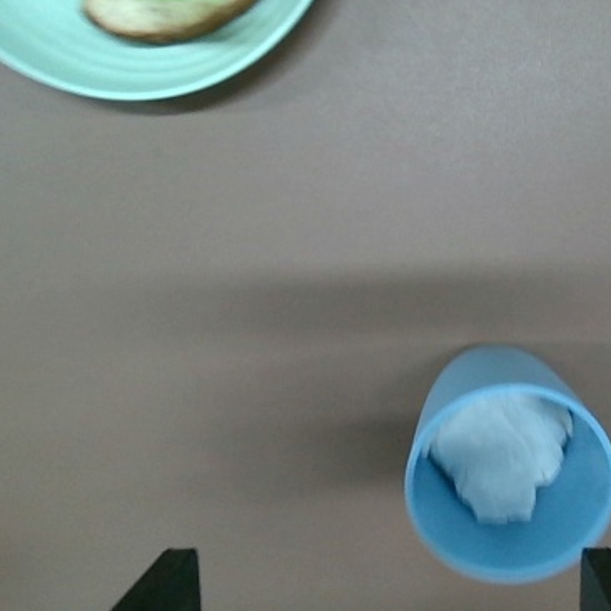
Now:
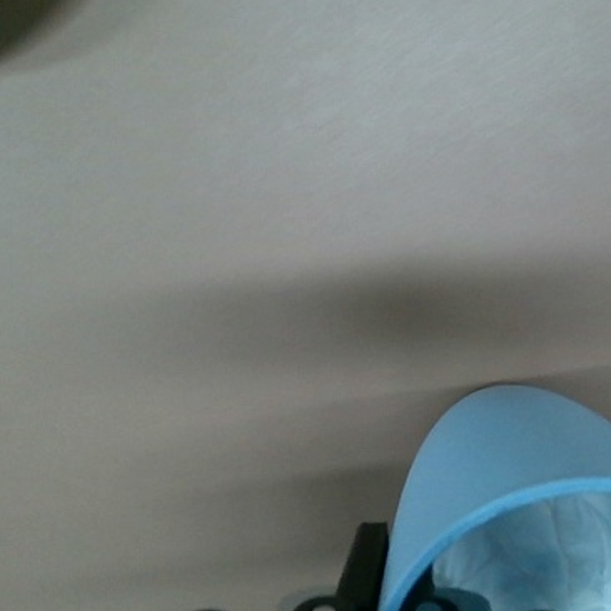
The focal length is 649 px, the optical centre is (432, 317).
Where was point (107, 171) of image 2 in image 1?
[283, 179]
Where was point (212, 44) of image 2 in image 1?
[362, 106]
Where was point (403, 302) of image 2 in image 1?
[465, 281]
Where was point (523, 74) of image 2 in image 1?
[557, 144]
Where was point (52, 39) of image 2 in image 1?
[260, 92]
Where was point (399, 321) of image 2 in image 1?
[462, 293]
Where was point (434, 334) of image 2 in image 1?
[483, 303]
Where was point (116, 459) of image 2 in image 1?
[262, 369]
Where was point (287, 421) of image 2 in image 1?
[380, 352]
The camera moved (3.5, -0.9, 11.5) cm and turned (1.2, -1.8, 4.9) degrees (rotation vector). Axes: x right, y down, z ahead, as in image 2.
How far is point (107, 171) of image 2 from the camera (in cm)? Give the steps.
Same point in image 1: (283, 179)
Lens distortion: small
Without the rotation = (283, 179) rotated by (-1.2, 1.8, -4.9) degrees = (294, 206)
Shift in x = 294 - 107 = 187 px
Pixels from centre = 294 - 432 = -138 px
Depth = (focal length × move right - pixels from centre × move ahead) / shift = (649 × 3.5 - (-138) × 11.5) / 187 = (2271.5 - (-1587)) / 187 = 3858.5 / 187 = 20.6 cm
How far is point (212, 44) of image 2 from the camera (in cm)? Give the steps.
Same point in image 1: (362, 106)
Lens distortion: small
Without the rotation = (362, 106) rotated by (-1.2, 1.8, -4.9) degrees = (366, 127)
Shift in x = 366 - 212 = 154 px
Pixels from centre = 366 - 432 = -66 px
Depth = (focal length × move right - pixels from centre × move ahead) / shift = (649 × 3.5 - (-66) × 11.5) / 154 = (2271.5 - (-759)) / 154 = 3030.5 / 154 = 19.7 cm
